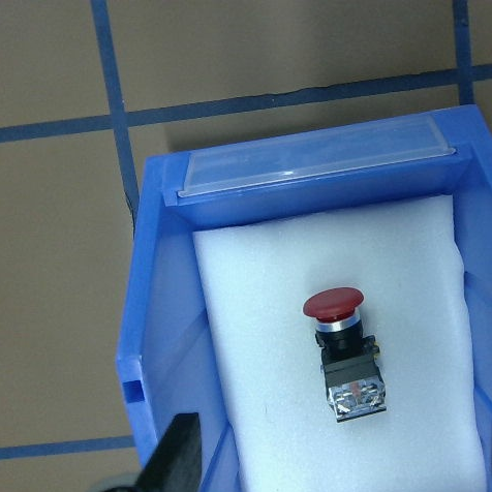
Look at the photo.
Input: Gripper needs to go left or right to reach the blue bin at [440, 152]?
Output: Right
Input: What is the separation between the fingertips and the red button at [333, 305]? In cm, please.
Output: ~12.6 centimetres
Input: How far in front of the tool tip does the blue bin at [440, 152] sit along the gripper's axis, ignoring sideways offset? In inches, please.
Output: ~4.7 inches
